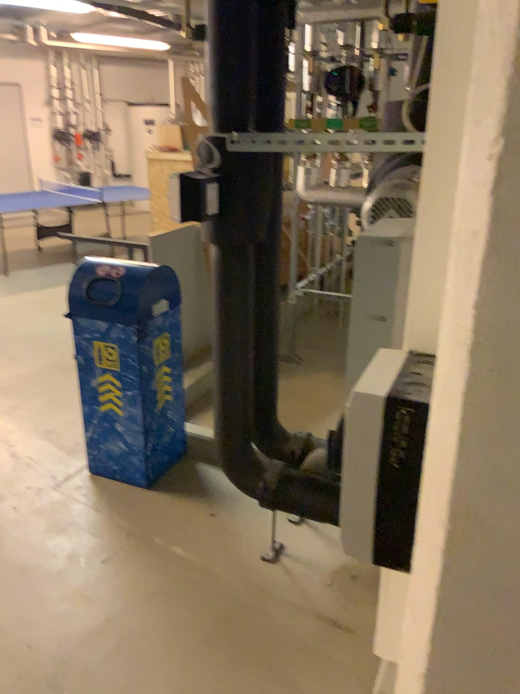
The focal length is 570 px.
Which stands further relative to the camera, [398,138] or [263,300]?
[263,300]

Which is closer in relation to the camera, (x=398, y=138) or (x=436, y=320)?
(x=436, y=320)

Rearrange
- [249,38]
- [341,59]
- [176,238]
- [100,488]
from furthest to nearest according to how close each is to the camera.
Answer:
[176,238]
[341,59]
[100,488]
[249,38]

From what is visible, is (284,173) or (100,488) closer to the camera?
(100,488)

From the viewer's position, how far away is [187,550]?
7.87ft

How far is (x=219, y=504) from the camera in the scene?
2.70m

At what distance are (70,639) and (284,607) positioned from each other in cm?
76

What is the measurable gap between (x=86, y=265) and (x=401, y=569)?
2.28 metres

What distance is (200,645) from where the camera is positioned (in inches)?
77.6

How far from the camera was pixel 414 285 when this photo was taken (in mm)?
768

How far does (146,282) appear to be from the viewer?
256 cm

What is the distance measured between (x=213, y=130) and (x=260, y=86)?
15.1 inches

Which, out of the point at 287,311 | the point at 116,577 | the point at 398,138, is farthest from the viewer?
the point at 287,311

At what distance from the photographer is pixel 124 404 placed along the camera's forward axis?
8.84 feet

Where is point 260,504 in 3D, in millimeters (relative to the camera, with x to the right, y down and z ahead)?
(4, 639, 2230)

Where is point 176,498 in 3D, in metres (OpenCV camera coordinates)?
(-0.40, 0.76, 2.75)

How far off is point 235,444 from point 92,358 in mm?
862

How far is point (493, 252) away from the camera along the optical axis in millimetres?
518

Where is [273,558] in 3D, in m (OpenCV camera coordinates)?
(0.06, 0.90, 2.36)

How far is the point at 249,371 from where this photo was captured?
2.36 metres

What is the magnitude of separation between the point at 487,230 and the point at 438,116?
25 cm

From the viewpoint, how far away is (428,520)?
637 mm

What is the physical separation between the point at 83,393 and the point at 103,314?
0.45 m
